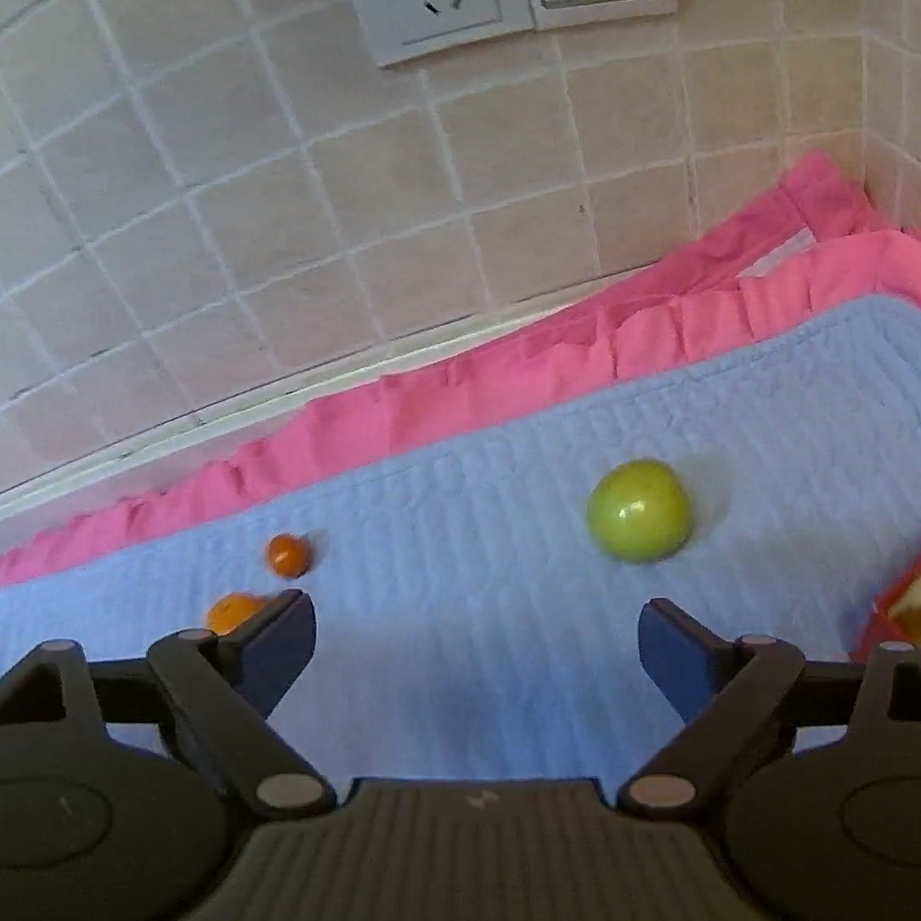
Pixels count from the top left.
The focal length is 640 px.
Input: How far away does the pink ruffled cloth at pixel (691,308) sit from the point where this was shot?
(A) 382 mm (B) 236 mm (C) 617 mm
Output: A
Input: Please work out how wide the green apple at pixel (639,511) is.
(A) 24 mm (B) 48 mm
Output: B
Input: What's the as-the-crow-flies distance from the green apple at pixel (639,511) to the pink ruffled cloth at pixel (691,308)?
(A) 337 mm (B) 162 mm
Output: B
